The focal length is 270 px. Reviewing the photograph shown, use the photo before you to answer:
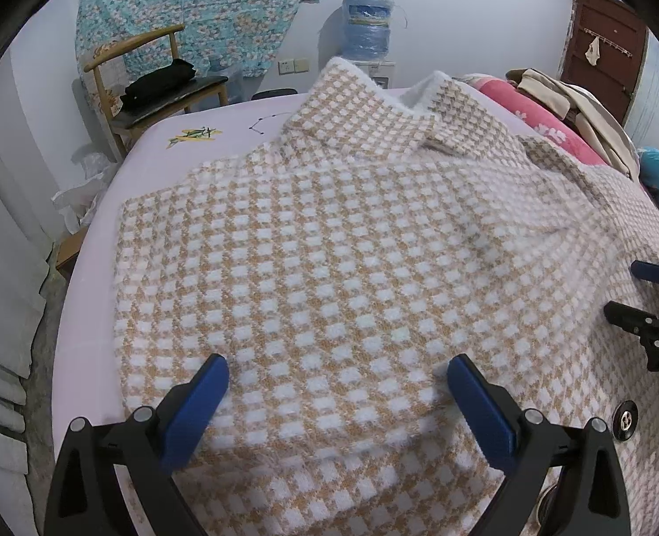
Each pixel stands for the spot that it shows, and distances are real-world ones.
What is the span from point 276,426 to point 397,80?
1677 millimetres

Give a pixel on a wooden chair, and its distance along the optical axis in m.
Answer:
(195,88), 0.664 m

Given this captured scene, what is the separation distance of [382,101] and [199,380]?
258 mm

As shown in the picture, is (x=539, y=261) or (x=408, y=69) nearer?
(x=539, y=261)

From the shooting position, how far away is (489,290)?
123mm

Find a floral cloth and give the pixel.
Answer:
[194,20]

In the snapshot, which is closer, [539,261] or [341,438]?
[341,438]

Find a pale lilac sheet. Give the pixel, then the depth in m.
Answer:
(158, 156), 0.233 m

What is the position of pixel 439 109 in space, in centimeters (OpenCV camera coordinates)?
(11.6, -17.3, 23.7)

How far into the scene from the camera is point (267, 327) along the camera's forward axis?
0.368 feet

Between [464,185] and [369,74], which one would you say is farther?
[369,74]

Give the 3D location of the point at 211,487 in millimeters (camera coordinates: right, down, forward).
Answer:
(-49, 88, 75)

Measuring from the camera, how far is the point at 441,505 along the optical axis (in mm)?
71

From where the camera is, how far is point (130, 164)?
0.768ft

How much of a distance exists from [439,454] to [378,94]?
0.909ft

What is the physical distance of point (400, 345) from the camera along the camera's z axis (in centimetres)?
10.8

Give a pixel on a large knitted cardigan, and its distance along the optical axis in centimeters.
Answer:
(357, 270), 13.1 centimeters

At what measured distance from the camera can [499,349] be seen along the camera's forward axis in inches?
4.11

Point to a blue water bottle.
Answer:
(367, 26)

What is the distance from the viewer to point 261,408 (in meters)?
0.093

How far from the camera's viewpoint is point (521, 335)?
0.106 m

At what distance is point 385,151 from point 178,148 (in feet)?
0.701
